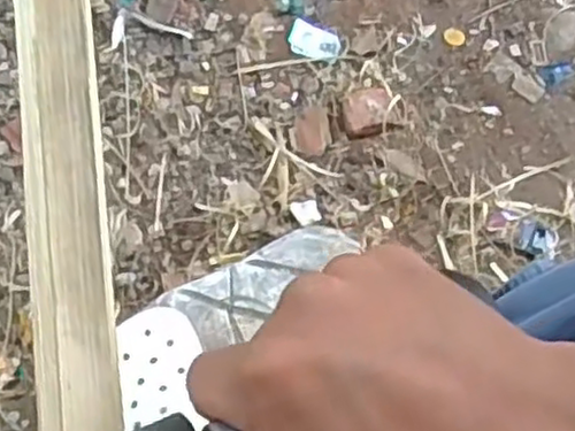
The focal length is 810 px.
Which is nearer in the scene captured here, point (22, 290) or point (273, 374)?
point (273, 374)

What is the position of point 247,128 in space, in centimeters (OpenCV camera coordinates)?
(-6.3, -14.2, 130.4)

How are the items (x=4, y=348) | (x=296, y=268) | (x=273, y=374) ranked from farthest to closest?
(x=4, y=348)
(x=296, y=268)
(x=273, y=374)

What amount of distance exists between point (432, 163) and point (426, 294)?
106.7cm

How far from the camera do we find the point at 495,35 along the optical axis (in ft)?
4.511

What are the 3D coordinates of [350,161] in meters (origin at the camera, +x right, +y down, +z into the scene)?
(0.100, -0.086, 1.279)

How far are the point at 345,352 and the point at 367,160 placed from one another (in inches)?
42.79

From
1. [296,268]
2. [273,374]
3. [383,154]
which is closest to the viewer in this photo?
[273,374]

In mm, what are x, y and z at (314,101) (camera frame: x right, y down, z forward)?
(45, -188, 1321)

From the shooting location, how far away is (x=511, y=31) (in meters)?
1.375

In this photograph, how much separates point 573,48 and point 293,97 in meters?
0.493

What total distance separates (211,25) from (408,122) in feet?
1.236

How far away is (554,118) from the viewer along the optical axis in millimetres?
1311

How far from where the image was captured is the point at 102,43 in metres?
1.385

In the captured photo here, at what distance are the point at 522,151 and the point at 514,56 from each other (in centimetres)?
18.4

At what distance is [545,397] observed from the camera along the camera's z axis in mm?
217

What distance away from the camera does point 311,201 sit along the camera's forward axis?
1244 millimetres

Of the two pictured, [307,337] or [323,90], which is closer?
[307,337]

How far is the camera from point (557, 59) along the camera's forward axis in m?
1.357

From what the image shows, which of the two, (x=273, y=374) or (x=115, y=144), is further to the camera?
(x=115, y=144)

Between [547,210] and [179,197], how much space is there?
568mm

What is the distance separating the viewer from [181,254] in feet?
4.035

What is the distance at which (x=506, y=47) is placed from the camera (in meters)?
1.363
